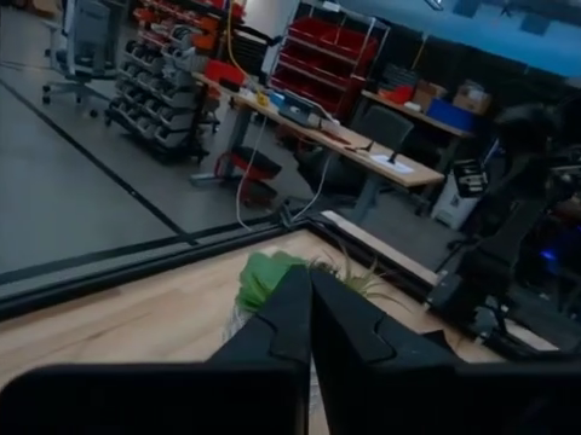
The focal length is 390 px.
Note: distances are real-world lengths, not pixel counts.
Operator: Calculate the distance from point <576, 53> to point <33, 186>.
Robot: 5.05 metres
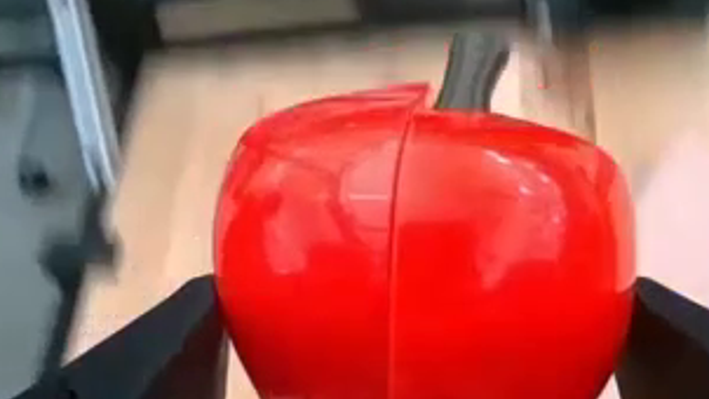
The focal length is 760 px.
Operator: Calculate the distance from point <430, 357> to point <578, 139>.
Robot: 0.03 metres
